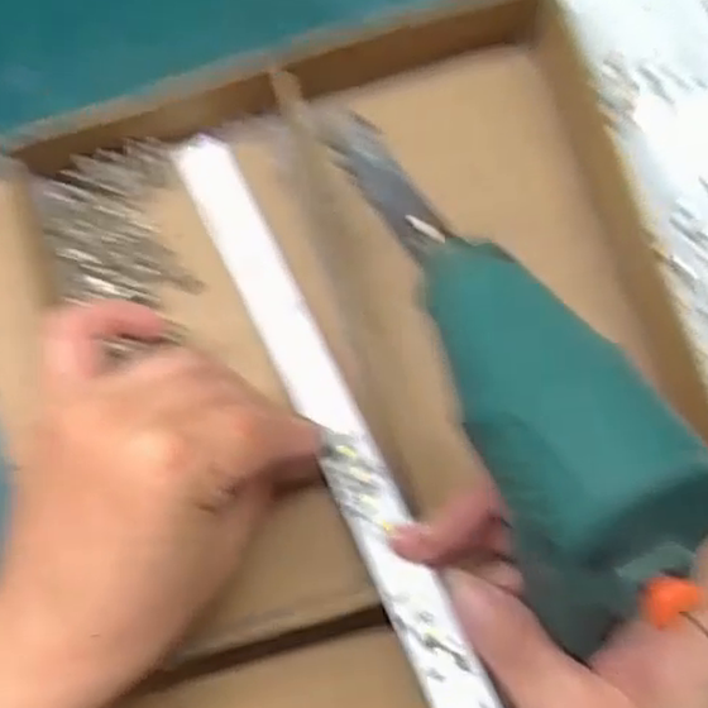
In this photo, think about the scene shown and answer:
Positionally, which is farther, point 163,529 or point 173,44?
point 173,44

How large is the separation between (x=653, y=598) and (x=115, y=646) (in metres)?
0.150

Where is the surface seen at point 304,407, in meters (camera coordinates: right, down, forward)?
(-0.019, 0.020, 0.319)

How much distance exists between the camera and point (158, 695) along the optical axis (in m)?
0.306

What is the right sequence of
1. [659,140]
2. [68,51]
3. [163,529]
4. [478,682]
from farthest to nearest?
[68,51] → [659,140] → [478,682] → [163,529]

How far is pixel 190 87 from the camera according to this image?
0.332 meters

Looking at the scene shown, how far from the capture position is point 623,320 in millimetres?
327

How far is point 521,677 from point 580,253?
0.542 ft

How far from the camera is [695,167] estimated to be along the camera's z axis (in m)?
0.340

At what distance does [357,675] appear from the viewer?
1.007 ft

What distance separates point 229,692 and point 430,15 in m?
0.263

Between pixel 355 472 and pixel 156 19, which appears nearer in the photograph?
pixel 355 472

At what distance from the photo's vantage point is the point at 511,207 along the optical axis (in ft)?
1.159

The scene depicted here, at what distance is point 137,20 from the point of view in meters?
0.384

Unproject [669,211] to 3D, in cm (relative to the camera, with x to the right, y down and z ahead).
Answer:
(12.2, -5.5, 34.2)

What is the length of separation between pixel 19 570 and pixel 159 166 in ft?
0.573

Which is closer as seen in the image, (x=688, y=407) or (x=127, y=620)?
(x=127, y=620)

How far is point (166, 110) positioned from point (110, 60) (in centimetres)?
6.8

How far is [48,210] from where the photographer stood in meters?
0.344

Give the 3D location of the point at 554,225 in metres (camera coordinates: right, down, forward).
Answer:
(0.078, -0.050, 0.344)

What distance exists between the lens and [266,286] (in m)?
0.338

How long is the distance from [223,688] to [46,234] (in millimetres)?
188

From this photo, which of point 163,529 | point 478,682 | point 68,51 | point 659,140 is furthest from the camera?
point 68,51
